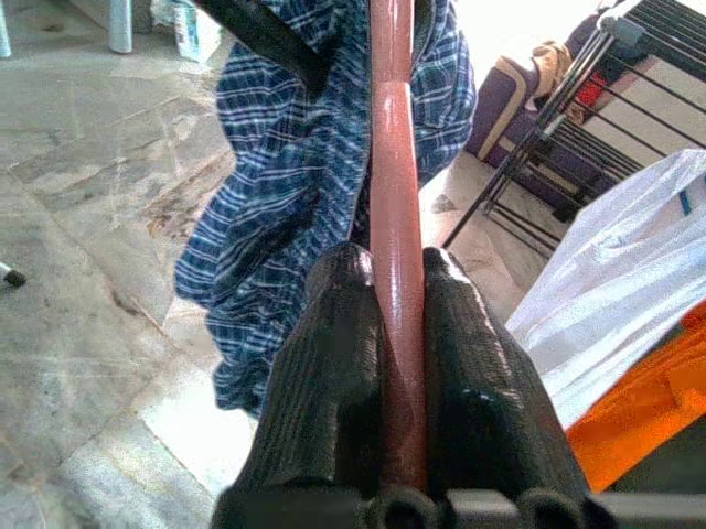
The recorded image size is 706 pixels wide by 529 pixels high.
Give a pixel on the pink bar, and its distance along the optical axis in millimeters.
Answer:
(394, 266), 76 millimeters

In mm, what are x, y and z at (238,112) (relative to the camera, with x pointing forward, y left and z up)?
(185, 47, 60)

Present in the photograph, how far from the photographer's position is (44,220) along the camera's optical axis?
3.404 ft

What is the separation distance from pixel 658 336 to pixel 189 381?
793 mm

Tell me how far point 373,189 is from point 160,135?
1.55 meters

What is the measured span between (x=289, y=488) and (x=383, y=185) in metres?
0.05

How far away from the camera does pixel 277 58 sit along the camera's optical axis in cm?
15.0

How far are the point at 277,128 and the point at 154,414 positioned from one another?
2.618 ft

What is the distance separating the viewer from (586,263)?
0.79 m

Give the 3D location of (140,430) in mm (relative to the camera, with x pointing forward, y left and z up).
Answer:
(795, 374, -304)

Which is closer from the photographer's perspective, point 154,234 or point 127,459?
point 127,459

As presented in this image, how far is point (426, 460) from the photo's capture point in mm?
64

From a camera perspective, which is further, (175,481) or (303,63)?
(175,481)

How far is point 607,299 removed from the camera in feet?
2.23

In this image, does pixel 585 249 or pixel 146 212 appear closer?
pixel 585 249

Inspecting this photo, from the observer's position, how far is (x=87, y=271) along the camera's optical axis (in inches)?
38.66

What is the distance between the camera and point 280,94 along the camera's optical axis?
170 millimetres

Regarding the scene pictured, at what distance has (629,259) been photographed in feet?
2.29
